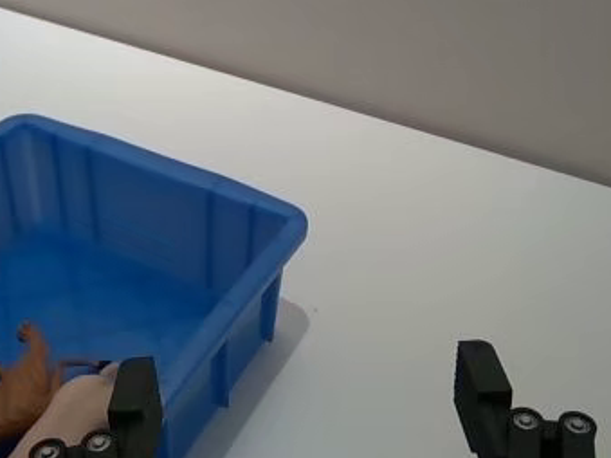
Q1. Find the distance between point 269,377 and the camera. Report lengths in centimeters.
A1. Close to 35.3 cm.

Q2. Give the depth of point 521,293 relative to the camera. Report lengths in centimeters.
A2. That's 42.0 cm.

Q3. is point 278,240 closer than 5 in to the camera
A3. no

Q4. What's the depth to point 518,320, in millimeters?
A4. It's roughly 402 mm from the lens.

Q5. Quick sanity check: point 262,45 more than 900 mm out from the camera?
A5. no

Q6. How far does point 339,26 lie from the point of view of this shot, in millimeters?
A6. I'd estimate 538 mm.

